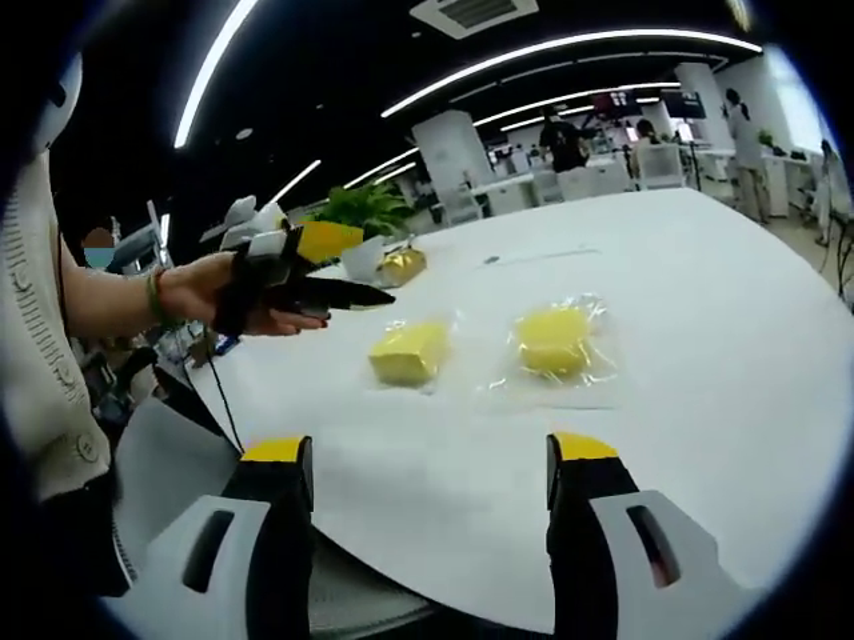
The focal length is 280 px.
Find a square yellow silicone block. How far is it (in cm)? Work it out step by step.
Position in the image: (407, 359)
Endpoints: (370, 354), (446, 354)
Size in pixels = 446 - 370 = 76 px
Physical size ≈ 9.7 cm
Depth = focal length * physical size / size in pixels = 280 * 9.7 / 76 = 35.7 cm
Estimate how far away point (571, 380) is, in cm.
24.0
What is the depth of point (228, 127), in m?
2.208
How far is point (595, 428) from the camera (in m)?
0.183
